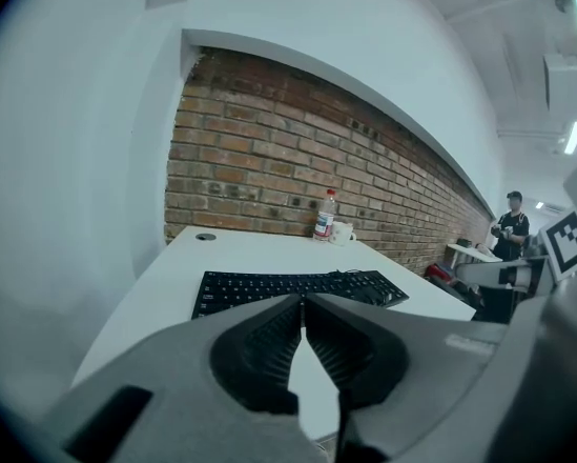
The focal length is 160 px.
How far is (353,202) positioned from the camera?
72.4 cm

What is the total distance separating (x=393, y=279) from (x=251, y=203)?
0.556 meters

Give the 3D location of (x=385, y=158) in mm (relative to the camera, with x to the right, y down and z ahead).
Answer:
(508, -382, 700)

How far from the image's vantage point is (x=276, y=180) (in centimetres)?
59.1

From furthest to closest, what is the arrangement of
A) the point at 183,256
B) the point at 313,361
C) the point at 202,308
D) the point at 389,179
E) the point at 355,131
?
1. the point at 389,179
2. the point at 355,131
3. the point at 183,256
4. the point at 202,308
5. the point at 313,361

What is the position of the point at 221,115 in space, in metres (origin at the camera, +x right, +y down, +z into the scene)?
(-0.244, -0.406, 0.459)

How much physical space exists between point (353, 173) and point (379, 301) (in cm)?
58.5

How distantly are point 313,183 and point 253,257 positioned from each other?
392 mm

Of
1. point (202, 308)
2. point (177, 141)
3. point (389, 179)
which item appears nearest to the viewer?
point (202, 308)

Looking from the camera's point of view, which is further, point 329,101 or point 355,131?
point 355,131

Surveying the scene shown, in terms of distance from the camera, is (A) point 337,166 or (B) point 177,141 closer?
(B) point 177,141

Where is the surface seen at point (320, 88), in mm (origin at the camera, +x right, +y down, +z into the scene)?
(124, -591, 507)

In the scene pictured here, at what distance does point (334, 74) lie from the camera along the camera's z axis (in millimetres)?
408

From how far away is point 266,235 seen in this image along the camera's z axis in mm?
624

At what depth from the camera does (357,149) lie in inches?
25.36

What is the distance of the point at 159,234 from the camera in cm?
50.0

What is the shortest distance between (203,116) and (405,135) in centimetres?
102.2

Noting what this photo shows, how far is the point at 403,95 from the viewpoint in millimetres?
457

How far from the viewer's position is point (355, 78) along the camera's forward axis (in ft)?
1.303

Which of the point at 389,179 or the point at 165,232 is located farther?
the point at 389,179

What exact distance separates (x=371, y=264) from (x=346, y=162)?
0.452 meters

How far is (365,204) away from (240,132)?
0.659 meters

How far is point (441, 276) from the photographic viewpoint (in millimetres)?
1088
